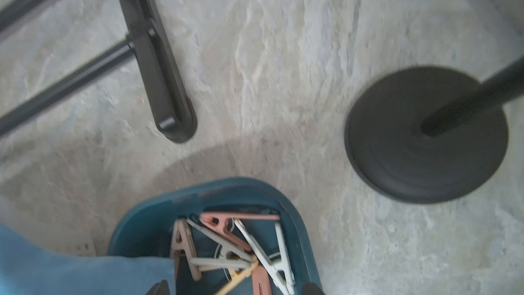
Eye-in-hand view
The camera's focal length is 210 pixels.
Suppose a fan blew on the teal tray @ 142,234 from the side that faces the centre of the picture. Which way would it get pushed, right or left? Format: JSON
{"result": "left"}

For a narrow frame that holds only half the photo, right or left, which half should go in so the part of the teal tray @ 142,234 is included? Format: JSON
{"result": "left"}

